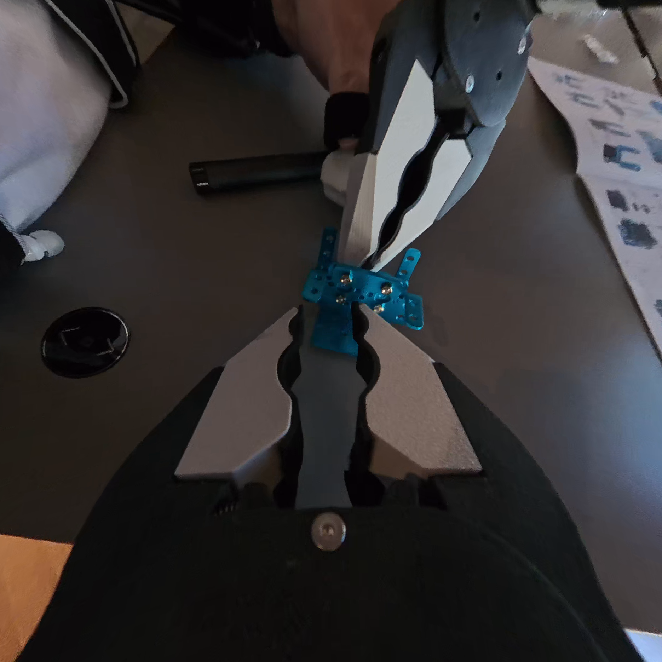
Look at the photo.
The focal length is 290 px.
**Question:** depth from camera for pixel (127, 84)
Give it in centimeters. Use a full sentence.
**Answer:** The camera sees pixel (127, 84) at a depth of 18.5 cm.

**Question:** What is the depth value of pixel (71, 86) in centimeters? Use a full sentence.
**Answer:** Pixel (71, 86) has a depth from the camera of 15.4 cm.

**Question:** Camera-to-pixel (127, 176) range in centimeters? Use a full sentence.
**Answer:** Pixel (127, 176) is at a depth of 17.5 cm.

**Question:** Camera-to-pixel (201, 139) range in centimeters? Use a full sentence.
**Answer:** Pixel (201, 139) appears at a camera distance of 19.9 cm.

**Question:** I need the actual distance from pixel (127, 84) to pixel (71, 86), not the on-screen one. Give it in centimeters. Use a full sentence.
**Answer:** As the crow flies, pixel (127, 84) to pixel (71, 86) is 4.2 cm.

